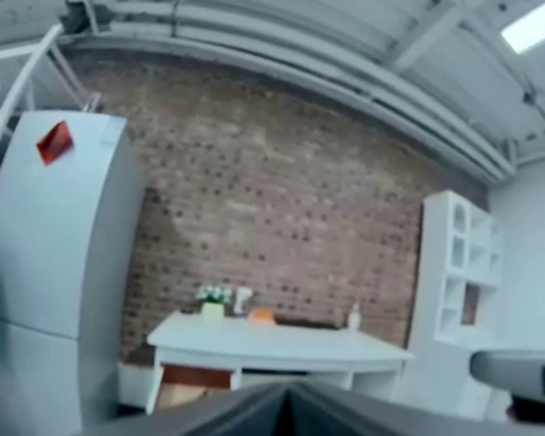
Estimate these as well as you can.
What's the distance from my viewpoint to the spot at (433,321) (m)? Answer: 1.362 metres
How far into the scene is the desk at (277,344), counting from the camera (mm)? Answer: 885 millimetres
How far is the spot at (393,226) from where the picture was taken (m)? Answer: 1.724 metres
